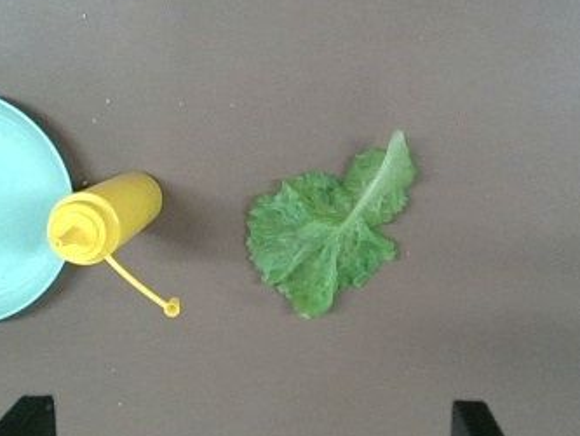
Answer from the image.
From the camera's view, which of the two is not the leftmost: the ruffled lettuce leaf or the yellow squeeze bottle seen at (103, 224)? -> The ruffled lettuce leaf.
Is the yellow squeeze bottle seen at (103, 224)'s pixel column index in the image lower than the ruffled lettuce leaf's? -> Yes.
